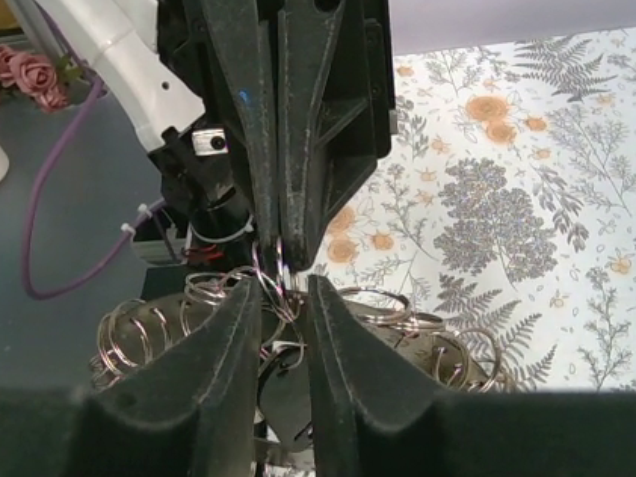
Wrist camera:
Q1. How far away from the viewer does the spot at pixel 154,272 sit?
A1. 58.5 cm.

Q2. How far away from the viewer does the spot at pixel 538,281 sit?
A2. 51.9 cm.

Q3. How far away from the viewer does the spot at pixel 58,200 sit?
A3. 67.4 cm.

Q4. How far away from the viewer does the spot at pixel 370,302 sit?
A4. 53.1 cm.

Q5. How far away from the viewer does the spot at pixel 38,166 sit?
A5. 71.6 cm.

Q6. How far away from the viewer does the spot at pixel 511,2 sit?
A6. 74.9 cm.

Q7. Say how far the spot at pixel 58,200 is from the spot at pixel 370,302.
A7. 39.0 cm.

